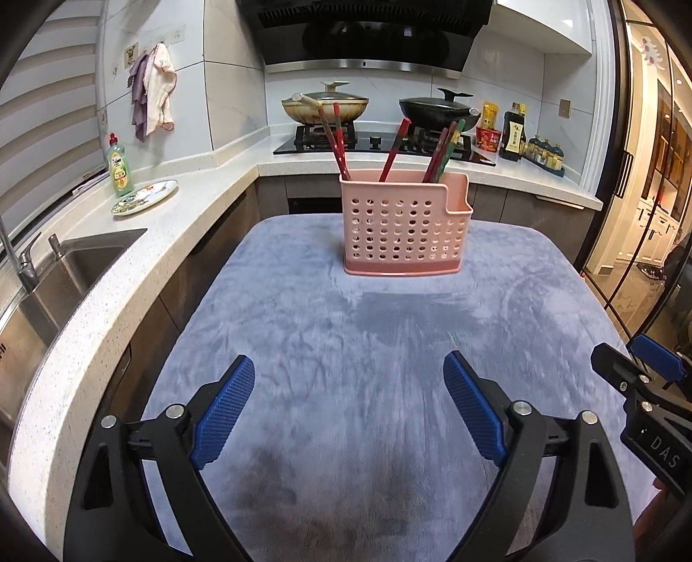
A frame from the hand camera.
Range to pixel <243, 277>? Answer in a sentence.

It's roughly 39.9 cm from the lens.

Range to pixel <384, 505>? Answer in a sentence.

It's roughly 16.3 cm from the lens.

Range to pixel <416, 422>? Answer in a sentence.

It's roughly 22.3 cm from the lens.

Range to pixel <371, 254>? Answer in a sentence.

It's roughly 37.7 cm from the lens.

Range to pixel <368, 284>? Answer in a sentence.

It's roughly 38.1 cm from the lens.

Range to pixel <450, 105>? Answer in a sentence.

It's roughly 71.9 cm from the lens.

